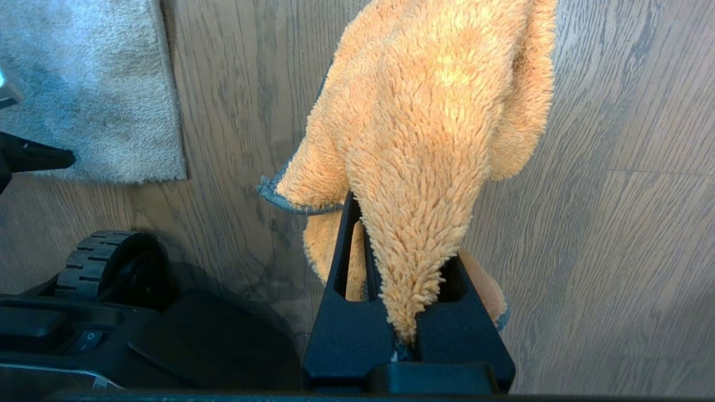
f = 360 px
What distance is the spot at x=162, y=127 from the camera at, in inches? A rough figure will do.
17
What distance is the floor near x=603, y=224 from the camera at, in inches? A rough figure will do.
19
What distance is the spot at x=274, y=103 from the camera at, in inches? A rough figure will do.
17
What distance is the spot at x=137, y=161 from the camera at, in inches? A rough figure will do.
18
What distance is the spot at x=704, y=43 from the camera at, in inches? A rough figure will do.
15
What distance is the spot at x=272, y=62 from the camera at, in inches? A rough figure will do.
16
